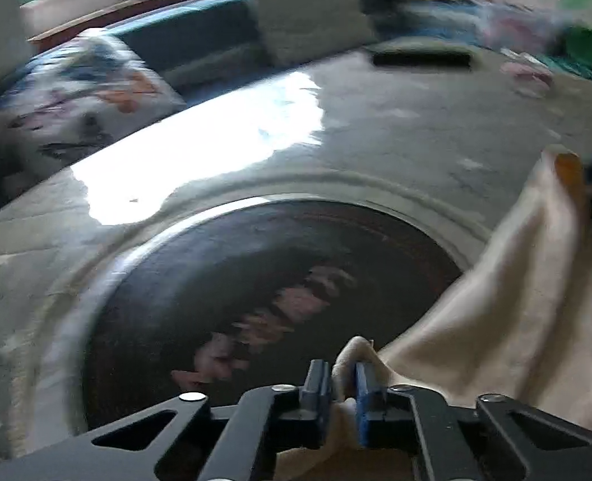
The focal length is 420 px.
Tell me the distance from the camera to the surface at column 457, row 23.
Roughly 1817 millimeters
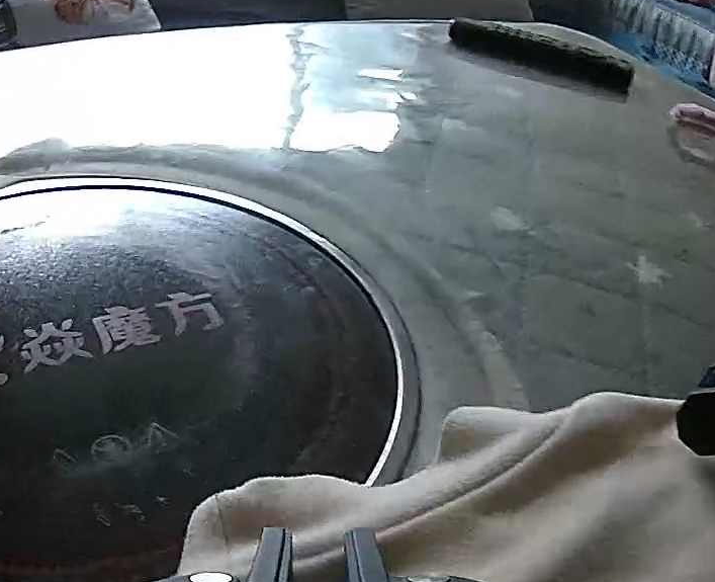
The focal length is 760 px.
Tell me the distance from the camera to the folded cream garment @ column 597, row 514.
Roughly 177 millimeters
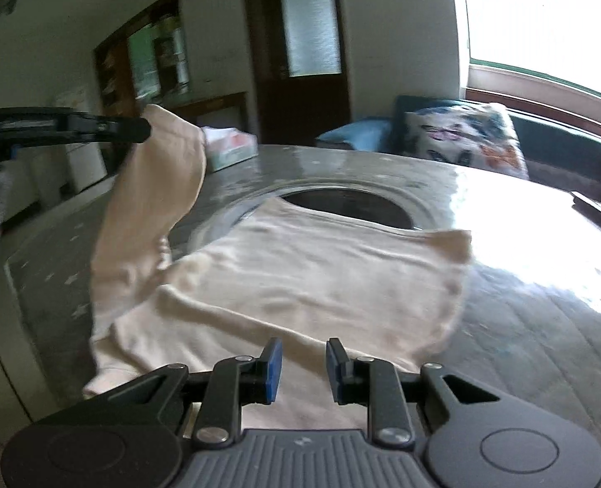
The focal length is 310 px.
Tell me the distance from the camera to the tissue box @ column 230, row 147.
Roughly 644 millimeters
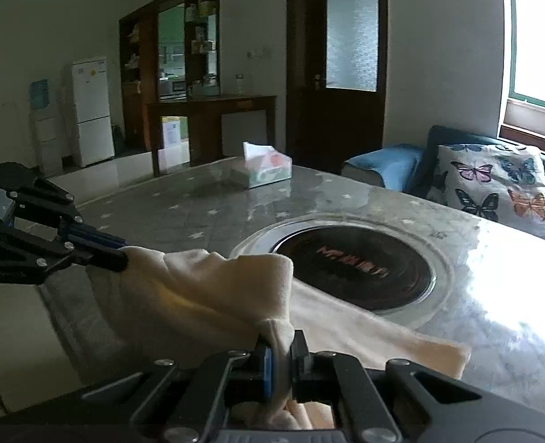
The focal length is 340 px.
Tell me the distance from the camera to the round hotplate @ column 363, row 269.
Roughly 444 millimeters
